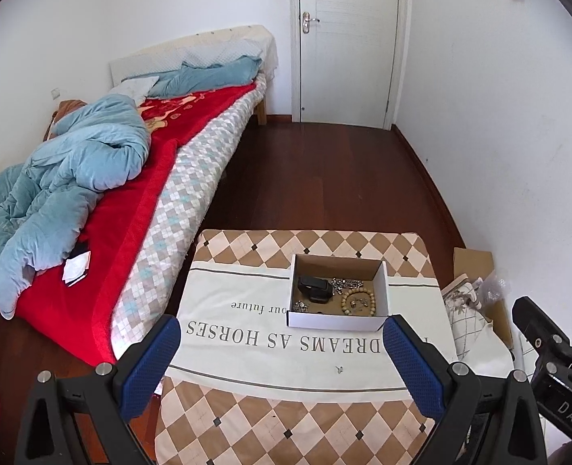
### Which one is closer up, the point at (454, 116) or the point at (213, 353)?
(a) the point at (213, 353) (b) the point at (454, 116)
(a)

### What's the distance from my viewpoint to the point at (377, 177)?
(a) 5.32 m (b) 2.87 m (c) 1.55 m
(c)

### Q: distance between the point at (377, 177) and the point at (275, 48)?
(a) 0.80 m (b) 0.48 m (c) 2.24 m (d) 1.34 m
(d)

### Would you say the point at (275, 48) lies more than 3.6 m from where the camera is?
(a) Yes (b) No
(b)

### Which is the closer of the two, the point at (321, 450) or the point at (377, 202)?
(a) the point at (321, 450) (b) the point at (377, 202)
(a)

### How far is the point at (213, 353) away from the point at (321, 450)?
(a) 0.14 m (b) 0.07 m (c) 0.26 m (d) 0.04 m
(c)

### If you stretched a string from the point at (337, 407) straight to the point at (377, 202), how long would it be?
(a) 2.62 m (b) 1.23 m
(b)

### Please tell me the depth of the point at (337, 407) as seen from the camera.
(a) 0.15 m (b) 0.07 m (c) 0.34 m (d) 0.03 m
(c)

